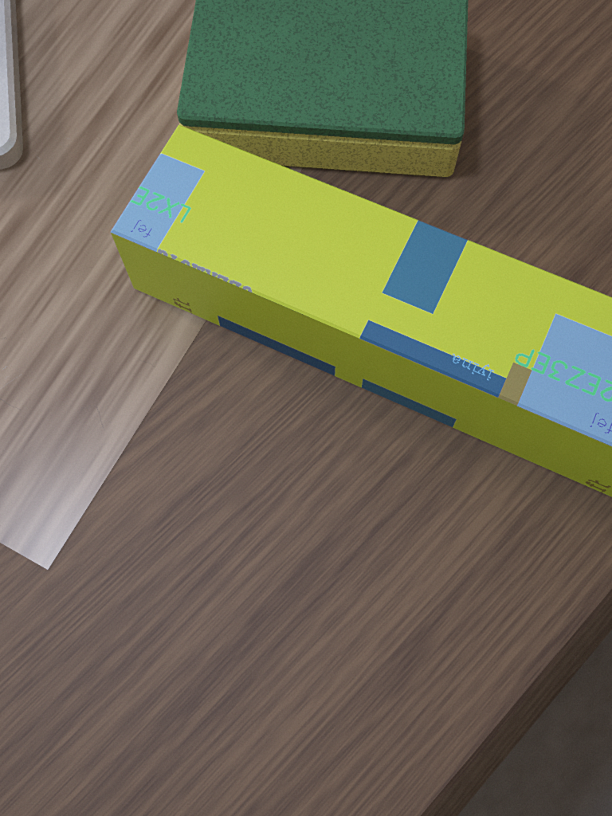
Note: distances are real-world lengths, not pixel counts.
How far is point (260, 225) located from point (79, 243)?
0.284 ft

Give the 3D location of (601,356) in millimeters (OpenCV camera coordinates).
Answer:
(93, -16, 268)

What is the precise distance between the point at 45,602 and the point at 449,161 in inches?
8.63

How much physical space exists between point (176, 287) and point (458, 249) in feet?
0.33

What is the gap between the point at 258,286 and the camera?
0.28 meters

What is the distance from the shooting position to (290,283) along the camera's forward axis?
0.910ft

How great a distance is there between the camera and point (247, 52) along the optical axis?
0.33 metres

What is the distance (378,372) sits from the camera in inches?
11.37

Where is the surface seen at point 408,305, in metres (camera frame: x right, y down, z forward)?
(0.033, -0.033, 0.274)

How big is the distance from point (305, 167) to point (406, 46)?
0.06m

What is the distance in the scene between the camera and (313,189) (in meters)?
0.29

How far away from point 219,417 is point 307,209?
0.262 ft

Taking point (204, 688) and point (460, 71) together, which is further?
point (460, 71)

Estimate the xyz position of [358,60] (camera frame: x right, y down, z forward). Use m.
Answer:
(0.020, -0.133, 0.326)

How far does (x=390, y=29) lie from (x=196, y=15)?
0.250ft

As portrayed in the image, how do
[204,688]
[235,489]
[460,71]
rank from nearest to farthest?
[204,688] → [235,489] → [460,71]

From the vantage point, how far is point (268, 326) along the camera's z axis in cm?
29.6

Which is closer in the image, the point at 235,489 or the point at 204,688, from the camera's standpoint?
the point at 204,688

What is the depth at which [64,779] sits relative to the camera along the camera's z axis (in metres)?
0.27

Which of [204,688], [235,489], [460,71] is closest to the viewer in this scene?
[204,688]

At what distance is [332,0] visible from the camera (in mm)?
336

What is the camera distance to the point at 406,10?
334mm
